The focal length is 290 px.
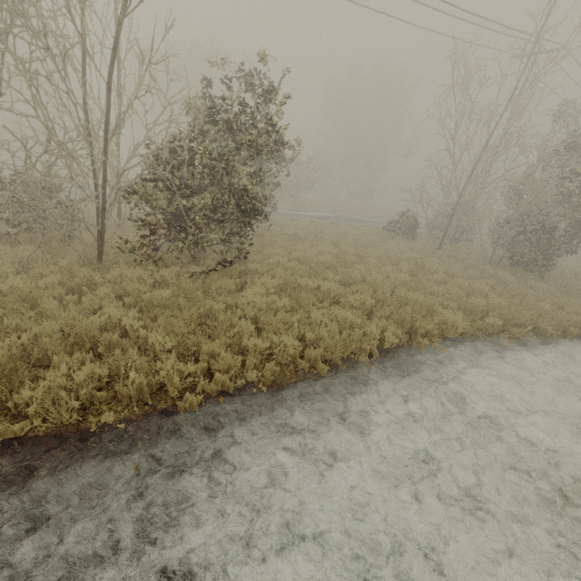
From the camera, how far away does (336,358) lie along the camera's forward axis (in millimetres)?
5723

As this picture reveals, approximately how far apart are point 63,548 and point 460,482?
4672mm

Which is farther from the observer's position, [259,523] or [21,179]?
[21,179]

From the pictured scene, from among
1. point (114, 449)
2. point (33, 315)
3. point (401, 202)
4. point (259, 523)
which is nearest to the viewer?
point (259, 523)

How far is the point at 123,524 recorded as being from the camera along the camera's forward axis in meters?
2.92

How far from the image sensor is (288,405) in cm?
462

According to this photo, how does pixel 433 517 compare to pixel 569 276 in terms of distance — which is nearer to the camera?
pixel 433 517

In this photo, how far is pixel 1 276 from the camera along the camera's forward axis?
643 cm

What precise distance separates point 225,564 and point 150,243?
6612 mm

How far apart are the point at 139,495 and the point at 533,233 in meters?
17.7

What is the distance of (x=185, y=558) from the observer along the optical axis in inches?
110

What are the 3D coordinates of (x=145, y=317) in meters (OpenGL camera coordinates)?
(-2.86, -0.53, -5.73)

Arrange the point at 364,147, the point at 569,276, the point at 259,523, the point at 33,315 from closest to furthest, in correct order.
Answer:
the point at 259,523 → the point at 33,315 → the point at 569,276 → the point at 364,147

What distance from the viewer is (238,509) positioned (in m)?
3.23

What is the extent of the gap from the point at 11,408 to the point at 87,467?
132 centimetres

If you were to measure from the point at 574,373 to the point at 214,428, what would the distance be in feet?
28.4

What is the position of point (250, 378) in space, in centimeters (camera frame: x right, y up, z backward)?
(-68, -148, -490)

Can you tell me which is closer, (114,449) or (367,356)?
(114,449)

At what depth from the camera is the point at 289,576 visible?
2.82 metres

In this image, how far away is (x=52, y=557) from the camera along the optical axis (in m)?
2.62
